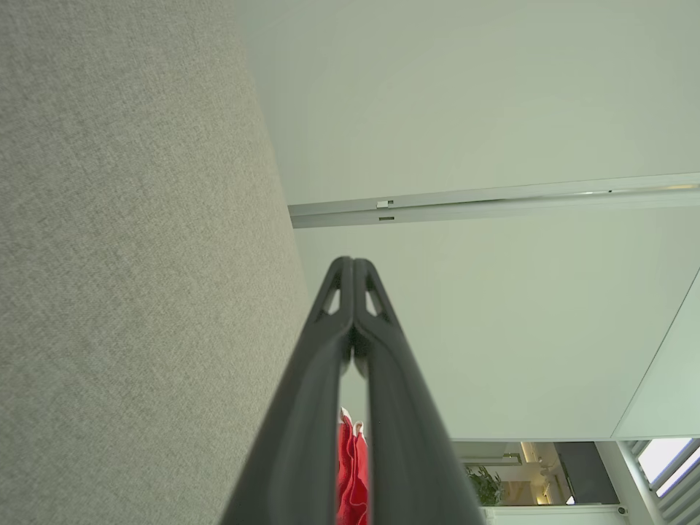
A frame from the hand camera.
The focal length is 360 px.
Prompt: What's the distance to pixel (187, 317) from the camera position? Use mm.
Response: 212 mm.

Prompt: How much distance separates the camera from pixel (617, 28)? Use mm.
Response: 536 mm.

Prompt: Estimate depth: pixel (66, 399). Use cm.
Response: 13.7 cm.

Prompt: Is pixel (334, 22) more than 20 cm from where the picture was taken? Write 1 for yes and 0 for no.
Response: 1

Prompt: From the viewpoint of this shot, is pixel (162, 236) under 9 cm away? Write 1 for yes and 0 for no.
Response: 0

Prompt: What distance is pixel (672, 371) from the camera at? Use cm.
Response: 101.1 cm.

